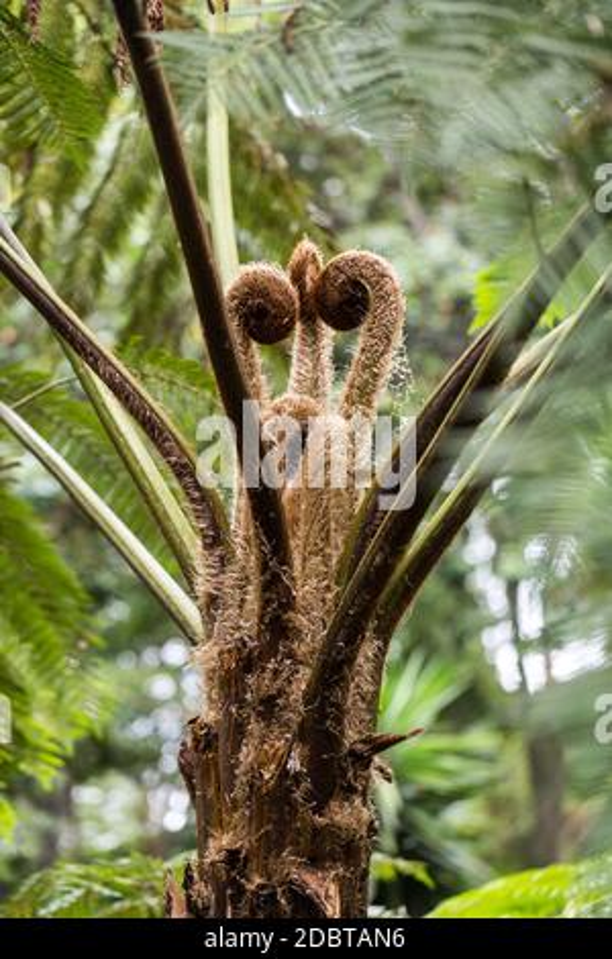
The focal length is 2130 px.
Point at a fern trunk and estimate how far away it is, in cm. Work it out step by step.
Location: (272, 839)
Opposite edges: (180, 766), (366, 892)
Apparent span = √((366 − 180)² + (892 − 766)²) = 225 px
Actual span ≈ 18.0 cm
Distance from the camera = focal length × actual span / apparent span = 2130 × 18.0 / 225 = 170.4 cm
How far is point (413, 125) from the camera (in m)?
1.41
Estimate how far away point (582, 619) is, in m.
1.30
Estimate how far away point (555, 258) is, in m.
1.43
